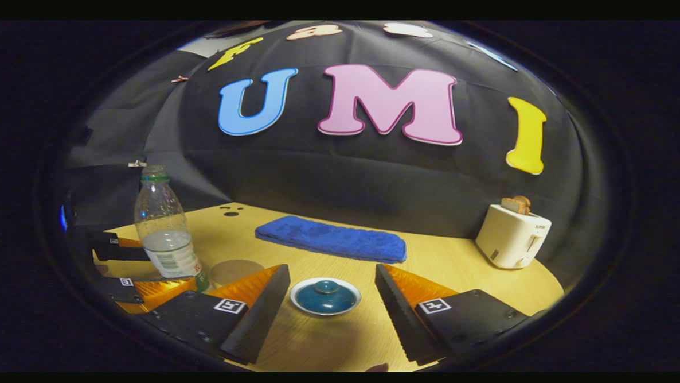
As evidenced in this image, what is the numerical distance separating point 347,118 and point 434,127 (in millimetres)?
234

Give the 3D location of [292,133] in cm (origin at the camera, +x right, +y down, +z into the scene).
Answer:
(-13.6, -19.6, 46.8)

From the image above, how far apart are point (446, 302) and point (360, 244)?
33.2cm

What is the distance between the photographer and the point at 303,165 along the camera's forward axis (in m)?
0.497

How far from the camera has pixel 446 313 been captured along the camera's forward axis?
48mm

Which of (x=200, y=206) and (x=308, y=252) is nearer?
(x=308, y=252)

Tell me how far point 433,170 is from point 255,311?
0.484 metres

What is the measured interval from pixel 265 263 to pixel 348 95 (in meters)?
0.491

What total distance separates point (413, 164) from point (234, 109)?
639 mm

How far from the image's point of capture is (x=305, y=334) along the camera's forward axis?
12.8 centimetres

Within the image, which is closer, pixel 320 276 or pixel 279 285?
pixel 279 285

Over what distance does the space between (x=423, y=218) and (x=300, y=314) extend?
439 millimetres

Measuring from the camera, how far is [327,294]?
18.5 centimetres

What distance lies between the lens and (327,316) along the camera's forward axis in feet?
0.551

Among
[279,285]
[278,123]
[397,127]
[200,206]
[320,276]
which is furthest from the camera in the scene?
[200,206]

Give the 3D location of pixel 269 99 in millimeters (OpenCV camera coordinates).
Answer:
(-214, -341, 435)

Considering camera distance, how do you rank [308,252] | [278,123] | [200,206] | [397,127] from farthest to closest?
[200,206] → [278,123] → [397,127] → [308,252]

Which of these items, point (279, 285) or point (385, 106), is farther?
point (385, 106)

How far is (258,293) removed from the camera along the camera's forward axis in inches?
3.17

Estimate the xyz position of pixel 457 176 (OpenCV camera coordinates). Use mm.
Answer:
(334, -60, 401)

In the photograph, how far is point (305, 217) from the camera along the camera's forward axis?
55.9 centimetres

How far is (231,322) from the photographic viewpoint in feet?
0.128

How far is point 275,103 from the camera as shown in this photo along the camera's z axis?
17.21 inches
